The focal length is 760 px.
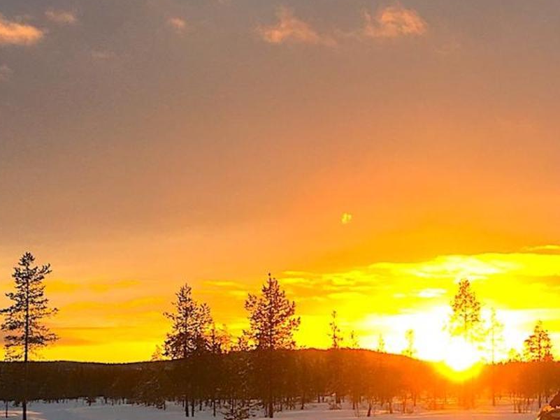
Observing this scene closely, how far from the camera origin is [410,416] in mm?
49660

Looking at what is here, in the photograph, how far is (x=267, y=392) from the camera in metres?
63.8

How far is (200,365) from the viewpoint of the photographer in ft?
247

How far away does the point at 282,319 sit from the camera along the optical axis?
63.4 metres

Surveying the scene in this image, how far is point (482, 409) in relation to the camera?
60.6 m

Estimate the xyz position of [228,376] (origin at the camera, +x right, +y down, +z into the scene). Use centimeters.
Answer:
(-475, 1646, 7512)

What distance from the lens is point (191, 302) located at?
7884 cm

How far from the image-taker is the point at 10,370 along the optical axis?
271 feet

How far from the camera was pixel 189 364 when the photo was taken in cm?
7485

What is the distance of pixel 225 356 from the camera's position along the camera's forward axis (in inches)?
3173
